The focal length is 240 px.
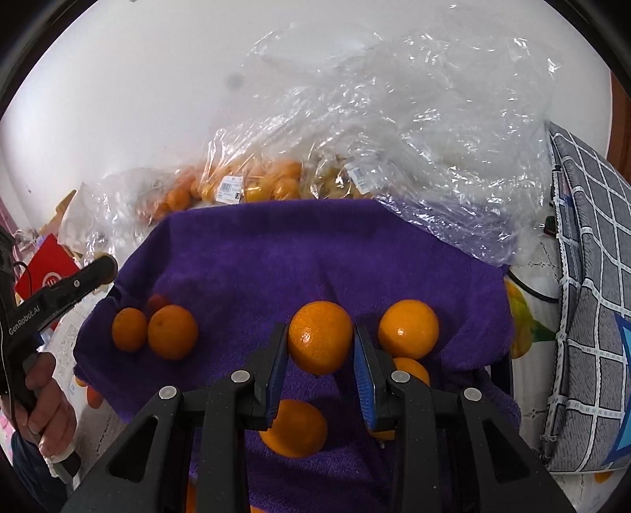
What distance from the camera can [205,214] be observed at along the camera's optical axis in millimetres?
238

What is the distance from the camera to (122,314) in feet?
0.52

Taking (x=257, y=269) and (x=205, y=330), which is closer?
(x=205, y=330)

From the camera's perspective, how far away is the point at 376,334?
0.464 feet

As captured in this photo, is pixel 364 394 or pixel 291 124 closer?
pixel 364 394

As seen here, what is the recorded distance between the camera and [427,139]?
0.569 feet

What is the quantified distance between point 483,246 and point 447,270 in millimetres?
31

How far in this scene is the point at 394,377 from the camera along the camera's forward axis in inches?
3.00

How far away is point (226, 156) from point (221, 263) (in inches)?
6.98

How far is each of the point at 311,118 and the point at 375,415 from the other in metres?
0.30

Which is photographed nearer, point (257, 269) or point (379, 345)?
point (379, 345)

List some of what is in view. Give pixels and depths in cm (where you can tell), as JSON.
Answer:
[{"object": "purple towel", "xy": [276, 257], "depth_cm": 21.0}, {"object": "checked grey fabric", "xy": [592, 276]}]

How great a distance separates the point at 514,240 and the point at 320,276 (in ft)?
0.47

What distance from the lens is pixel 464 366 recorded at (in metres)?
0.10

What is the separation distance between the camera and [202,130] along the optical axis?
0.34 meters

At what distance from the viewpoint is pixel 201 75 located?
0.871ft

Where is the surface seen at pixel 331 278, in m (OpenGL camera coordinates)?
(0.008, -0.006, -0.180)

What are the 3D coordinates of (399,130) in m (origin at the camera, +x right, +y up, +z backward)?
(0.072, 0.126, -0.186)
